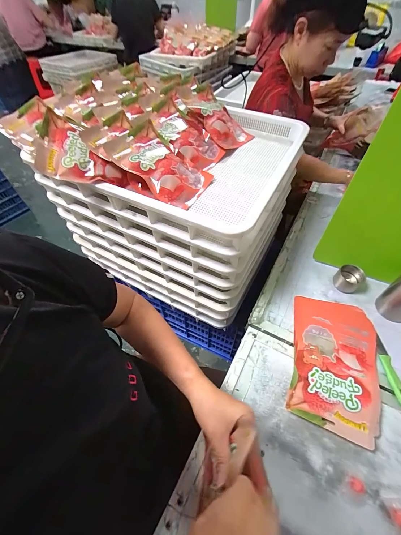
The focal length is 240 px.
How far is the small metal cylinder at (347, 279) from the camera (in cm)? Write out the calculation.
Edge pixels: (332, 279), (365, 279)
Real size ≈ 8.7 cm
Apparent size = 365 - 332 = 33 px
Distance = focal length * real size / apparent size = 240 * 8.7 / 33 = 63.3 cm
